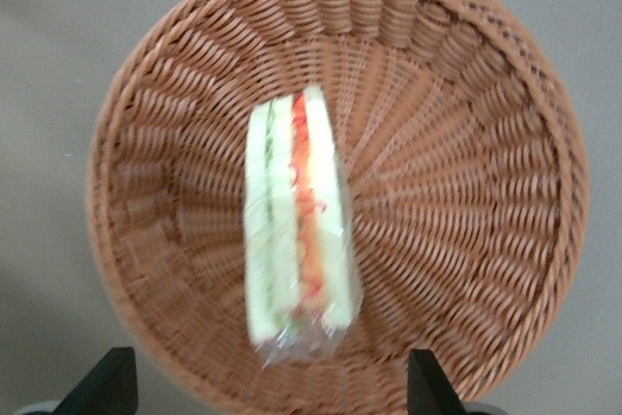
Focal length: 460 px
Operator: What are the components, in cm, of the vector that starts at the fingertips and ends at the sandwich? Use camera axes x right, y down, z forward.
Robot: 0.6, -4.3, 6.4
